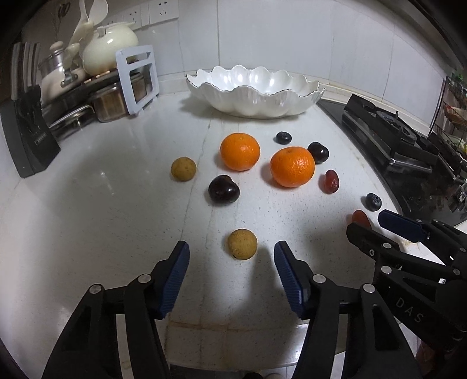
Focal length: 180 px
Wider than 4.8 cm? I mean the dark cherry seen at (222, 190).
A) No
B) Yes
A
Quick one: depth of the reddish grape seen at (331, 179)?
A) 28.4 cm
B) 10.5 cm
C) 17.2 cm
D) 46.8 cm
C
Tell me how wide the small round tan fruit seen at (242, 242) is.
A) 2.2 cm
B) 3.4 cm
A
Is the white shell-shaped bowl nearer the camera than the dark cherry seen at (222, 190), or is it the reverse?
A) the white shell-shaped bowl
B) the dark cherry
B
